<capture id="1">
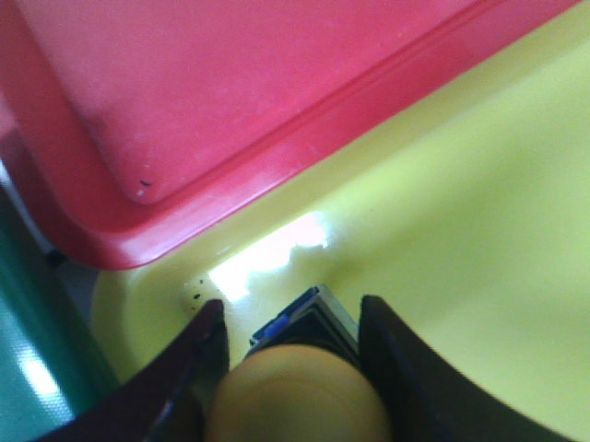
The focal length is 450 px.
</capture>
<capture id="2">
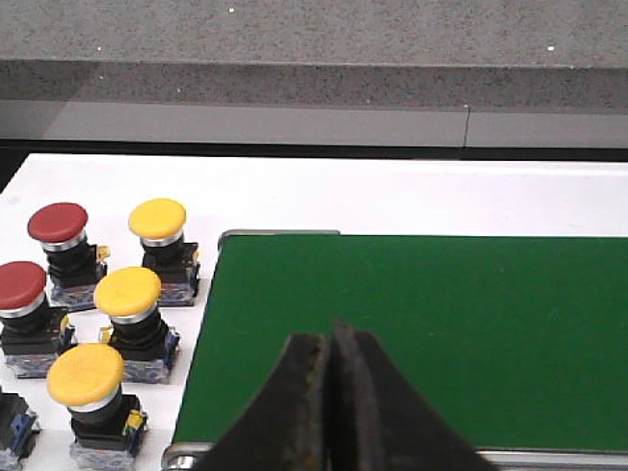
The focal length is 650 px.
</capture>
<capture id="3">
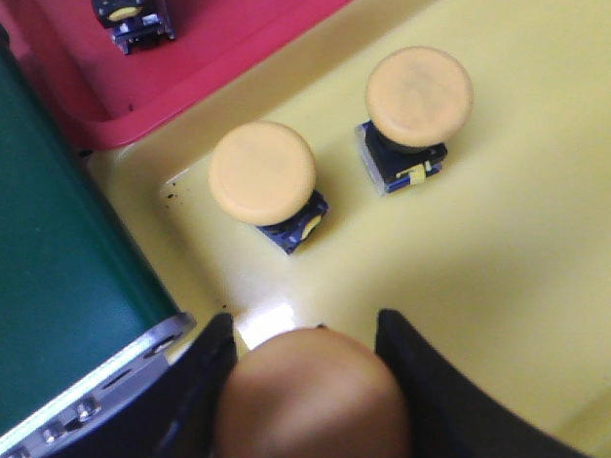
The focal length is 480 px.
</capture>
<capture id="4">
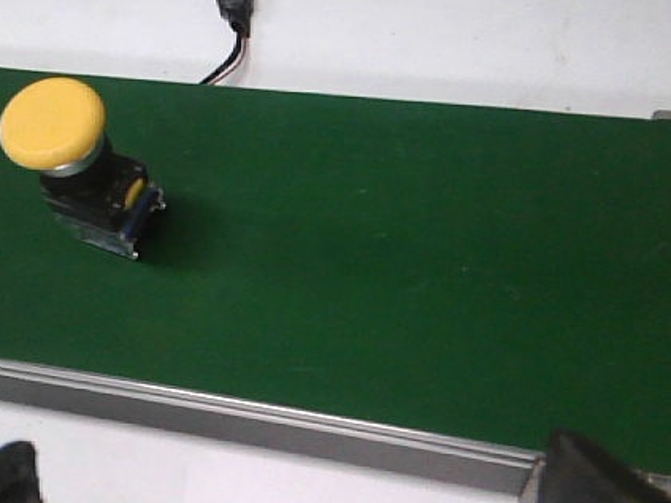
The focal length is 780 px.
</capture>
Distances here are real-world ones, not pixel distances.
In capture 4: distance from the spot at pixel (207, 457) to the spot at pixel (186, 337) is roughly 3.0 inches
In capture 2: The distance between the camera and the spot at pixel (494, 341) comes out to 13.7 inches.
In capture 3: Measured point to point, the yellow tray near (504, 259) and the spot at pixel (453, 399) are 6.9 inches apart.
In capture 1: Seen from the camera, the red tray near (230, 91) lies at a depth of 7.6 inches.
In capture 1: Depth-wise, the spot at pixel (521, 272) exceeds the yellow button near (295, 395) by 3.7 inches.
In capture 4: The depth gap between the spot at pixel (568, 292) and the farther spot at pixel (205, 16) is 7.3 inches.
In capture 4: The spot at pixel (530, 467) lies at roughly 11.1 inches from the camera.
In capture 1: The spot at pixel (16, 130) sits 6.7 inches from the camera.
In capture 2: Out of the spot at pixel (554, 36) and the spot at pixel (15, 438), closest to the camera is the spot at pixel (15, 438).
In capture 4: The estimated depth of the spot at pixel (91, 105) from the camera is 10.3 inches.
